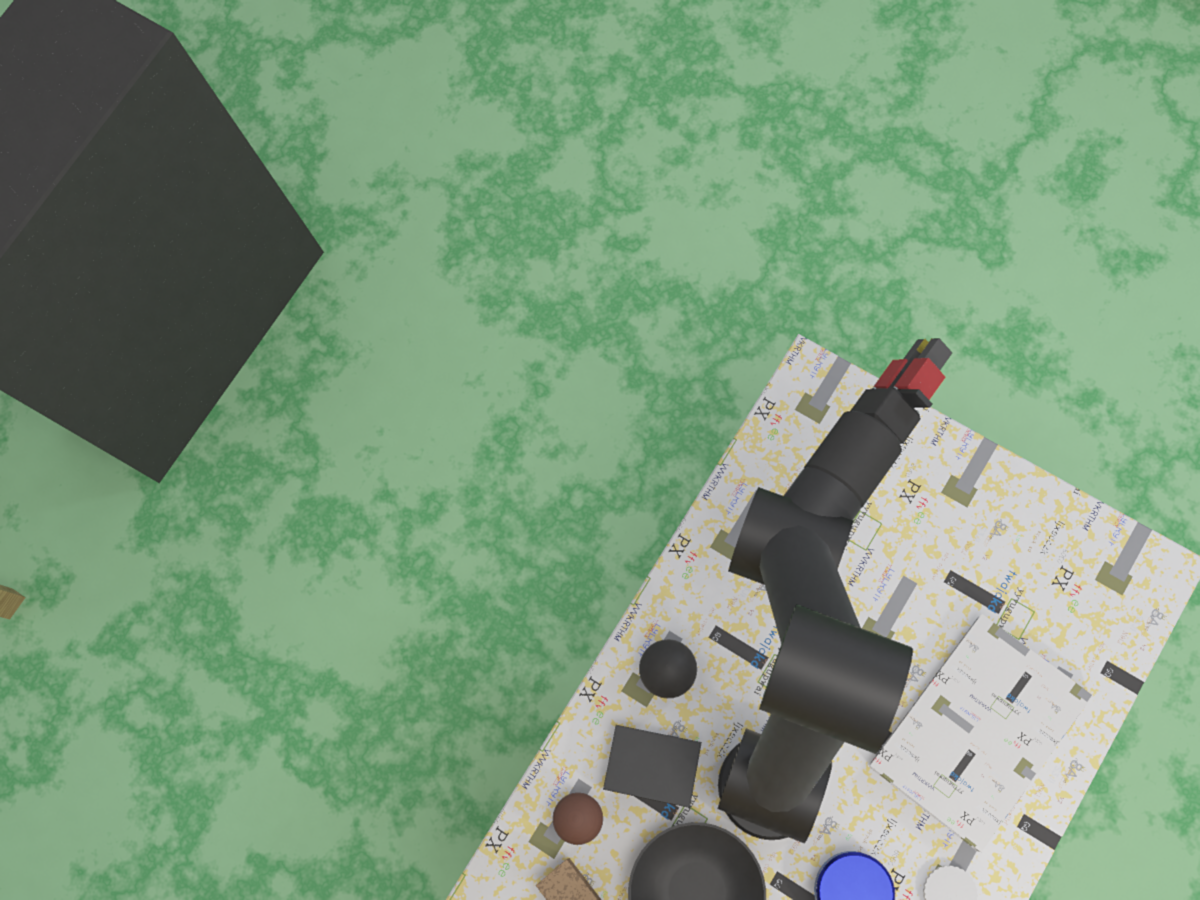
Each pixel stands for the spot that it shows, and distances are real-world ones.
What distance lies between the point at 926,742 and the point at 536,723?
868mm

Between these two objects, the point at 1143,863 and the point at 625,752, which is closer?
the point at 625,752

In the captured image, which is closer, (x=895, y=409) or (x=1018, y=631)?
(x=895, y=409)

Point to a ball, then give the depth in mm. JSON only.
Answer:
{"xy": [668, 668], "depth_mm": 1469}

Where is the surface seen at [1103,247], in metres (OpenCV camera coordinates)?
(0.887, -0.357, 2.330)

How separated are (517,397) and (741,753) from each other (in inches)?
43.79

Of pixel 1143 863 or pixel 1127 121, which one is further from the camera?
pixel 1127 121

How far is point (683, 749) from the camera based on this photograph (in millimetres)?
1483

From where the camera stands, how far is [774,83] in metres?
2.460

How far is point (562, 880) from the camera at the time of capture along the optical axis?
1446 millimetres

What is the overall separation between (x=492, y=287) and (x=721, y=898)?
49.89 inches

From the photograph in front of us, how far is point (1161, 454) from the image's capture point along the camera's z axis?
2.228 metres

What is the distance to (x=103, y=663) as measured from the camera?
7.453 feet

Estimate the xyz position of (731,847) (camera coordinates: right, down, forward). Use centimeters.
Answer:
(14.5, 43.8, 145.8)

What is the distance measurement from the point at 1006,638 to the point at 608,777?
475 mm

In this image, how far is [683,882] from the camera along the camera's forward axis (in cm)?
147.0

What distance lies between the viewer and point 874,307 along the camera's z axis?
7.654 ft

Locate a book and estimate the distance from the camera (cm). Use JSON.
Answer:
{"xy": [980, 732], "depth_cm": 147.0}

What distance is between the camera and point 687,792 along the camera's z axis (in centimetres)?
147.0
